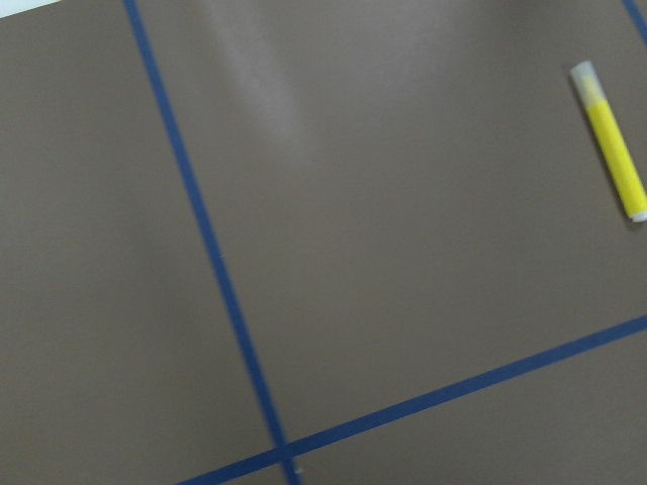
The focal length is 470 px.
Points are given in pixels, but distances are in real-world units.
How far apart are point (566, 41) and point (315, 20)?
20.9 centimetres

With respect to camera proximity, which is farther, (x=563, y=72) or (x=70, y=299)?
(x=563, y=72)

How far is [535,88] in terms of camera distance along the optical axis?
0.38 m

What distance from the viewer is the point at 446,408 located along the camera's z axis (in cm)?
34.5

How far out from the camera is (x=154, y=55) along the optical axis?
15.22 inches

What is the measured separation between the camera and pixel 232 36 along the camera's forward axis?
38.9cm

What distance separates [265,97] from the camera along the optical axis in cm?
38.1

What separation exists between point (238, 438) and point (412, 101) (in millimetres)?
293

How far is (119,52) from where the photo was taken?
387 mm

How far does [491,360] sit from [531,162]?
0.519ft

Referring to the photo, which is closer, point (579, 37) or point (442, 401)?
point (442, 401)

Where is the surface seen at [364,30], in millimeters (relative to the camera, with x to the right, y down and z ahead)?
(34, -177, 389)

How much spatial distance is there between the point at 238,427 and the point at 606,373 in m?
0.28

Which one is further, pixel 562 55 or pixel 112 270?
pixel 562 55

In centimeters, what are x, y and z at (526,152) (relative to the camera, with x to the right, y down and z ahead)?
(16.1, -7.3, 37.3)

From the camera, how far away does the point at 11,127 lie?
37.8cm

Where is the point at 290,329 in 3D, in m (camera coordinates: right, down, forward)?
(-0.025, 0.065, 0.354)

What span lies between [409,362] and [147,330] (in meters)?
0.20

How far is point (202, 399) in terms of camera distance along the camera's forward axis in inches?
13.67

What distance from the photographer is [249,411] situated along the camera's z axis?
0.35 m

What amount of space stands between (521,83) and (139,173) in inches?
12.45
